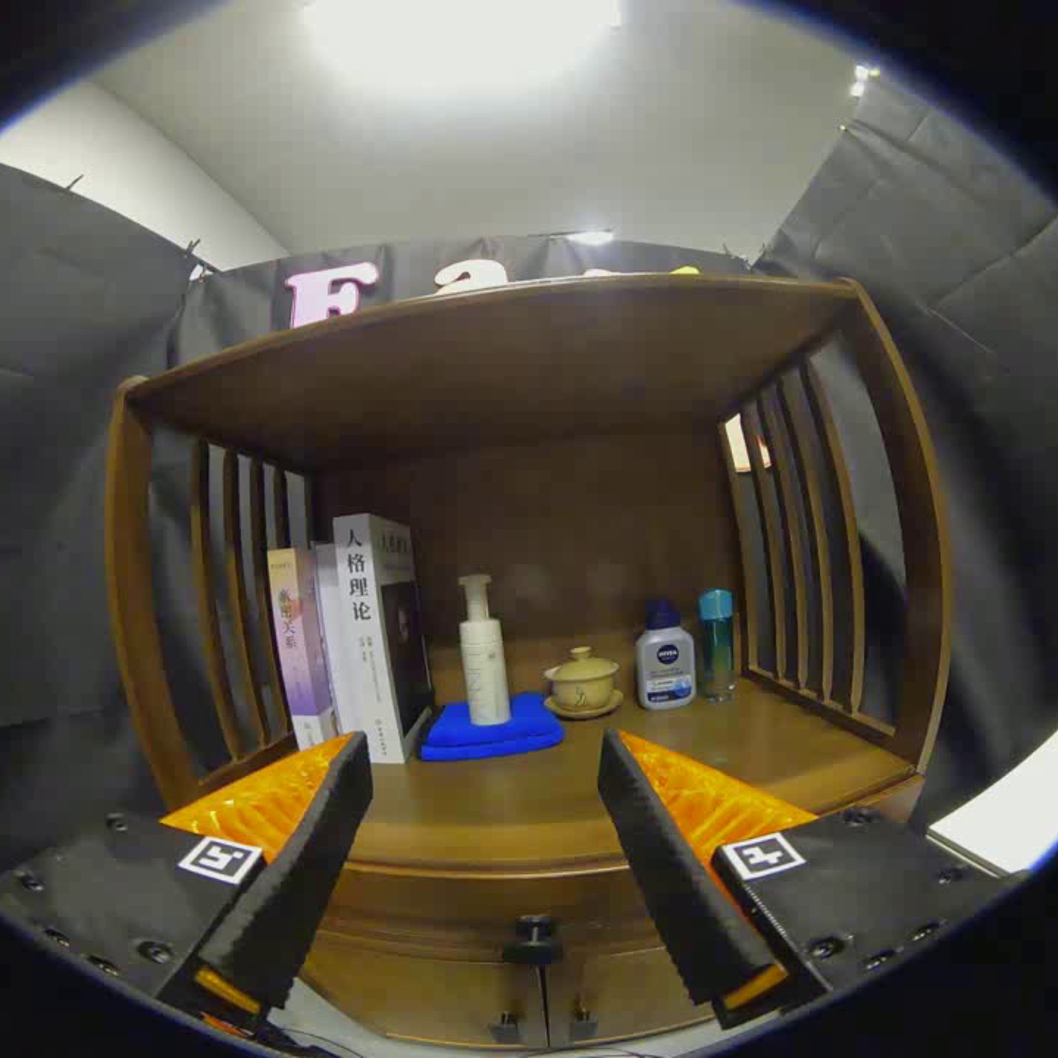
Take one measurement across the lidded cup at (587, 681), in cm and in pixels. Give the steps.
True size ≈ 7.8 cm
Edge pixels: (547, 684), (619, 680)
Size in pixels = √((619 - 547)² + (684 - 680)²) = 72 px
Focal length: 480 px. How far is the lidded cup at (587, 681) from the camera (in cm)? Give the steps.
Depth = focal length × true size / size in pixels = 480 × 7.8 / 72 = 52.0 cm
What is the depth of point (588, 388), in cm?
42.7
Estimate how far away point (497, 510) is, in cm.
59.8
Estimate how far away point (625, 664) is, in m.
0.571
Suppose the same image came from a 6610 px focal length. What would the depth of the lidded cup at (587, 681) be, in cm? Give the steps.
Depth = focal length × true size / size in pixels = 6610 × 7.8 / 72 = 716.1 cm
